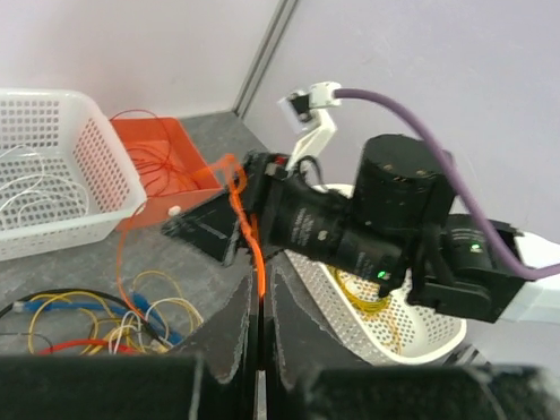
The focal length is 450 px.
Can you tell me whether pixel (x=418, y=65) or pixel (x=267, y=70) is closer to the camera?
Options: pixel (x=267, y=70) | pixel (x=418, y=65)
pixel (x=418, y=65)

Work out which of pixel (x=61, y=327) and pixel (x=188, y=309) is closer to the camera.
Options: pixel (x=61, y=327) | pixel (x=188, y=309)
pixel (x=61, y=327)

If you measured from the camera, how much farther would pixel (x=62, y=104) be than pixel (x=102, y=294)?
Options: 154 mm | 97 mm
97 mm

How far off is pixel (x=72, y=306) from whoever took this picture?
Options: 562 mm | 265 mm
562 mm

